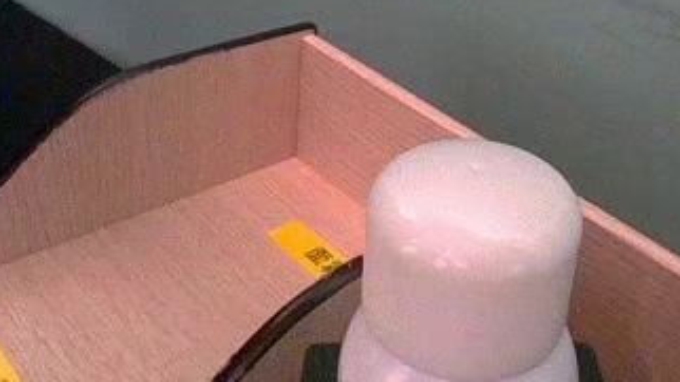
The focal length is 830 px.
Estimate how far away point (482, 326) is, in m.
0.122
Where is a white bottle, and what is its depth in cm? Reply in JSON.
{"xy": [455, 380], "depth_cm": 12.7}
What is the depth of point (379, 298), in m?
0.130
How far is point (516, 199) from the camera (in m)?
0.124
